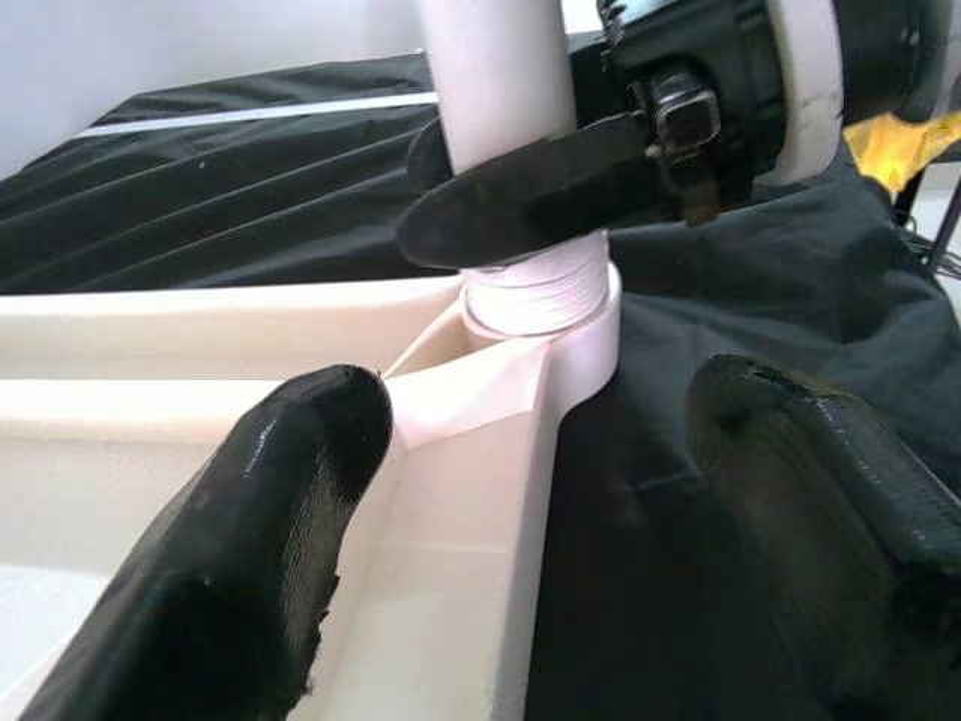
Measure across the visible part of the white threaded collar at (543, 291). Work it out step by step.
Physical size ≈ 5.8 cm
Endpoints: (465, 314), (612, 272)
Size in the image = √((612 − 465)² + (314 − 272)²) = 153 px
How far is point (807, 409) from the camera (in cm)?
7.3
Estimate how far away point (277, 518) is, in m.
0.062
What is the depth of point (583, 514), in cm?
22.9
